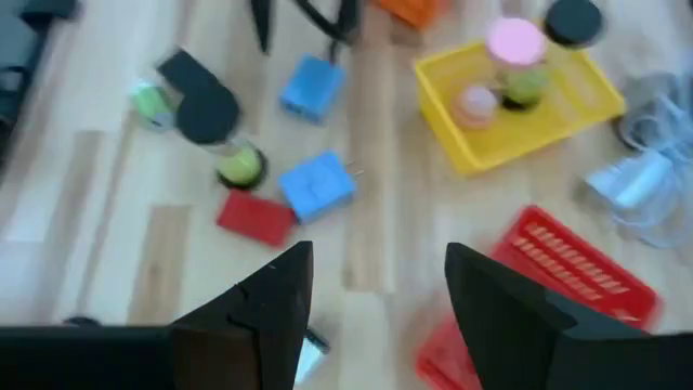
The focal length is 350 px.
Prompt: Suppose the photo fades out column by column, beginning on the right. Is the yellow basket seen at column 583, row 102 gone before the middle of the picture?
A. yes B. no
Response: A

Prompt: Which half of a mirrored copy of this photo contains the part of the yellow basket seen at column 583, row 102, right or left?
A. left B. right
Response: A

